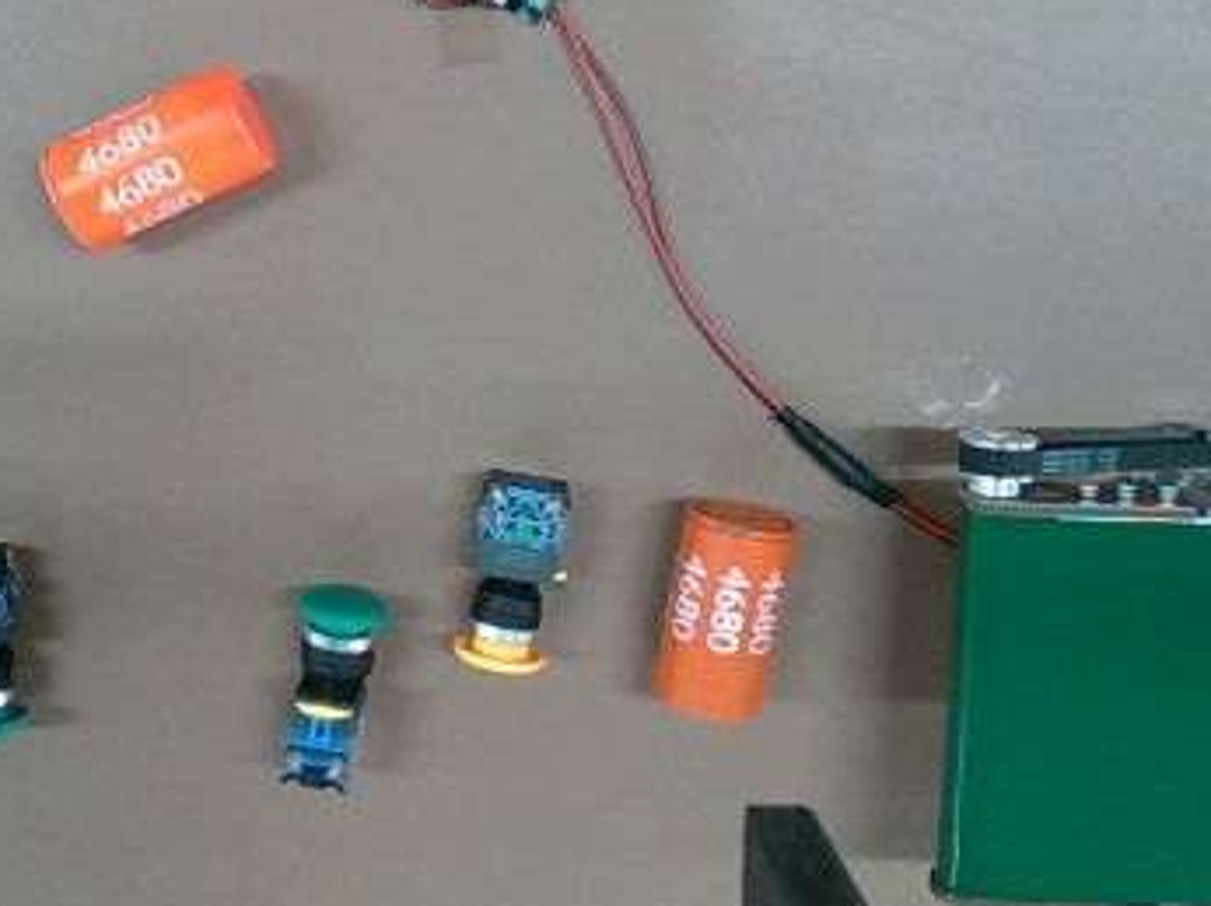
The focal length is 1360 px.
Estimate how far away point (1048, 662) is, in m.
0.500
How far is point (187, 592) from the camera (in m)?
0.587
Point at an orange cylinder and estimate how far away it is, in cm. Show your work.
Location: (190, 141)
Edge pixels: (58, 206), (257, 111)
Size in the image = √((257 − 58)² + (206 − 111)²) = 221 px
Physical size ≈ 8.5 cm
Distance = focal length × physical size ÷ size in the image = 1360 × 8.5 ÷ 221 = 52.3 cm
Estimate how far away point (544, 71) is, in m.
0.548
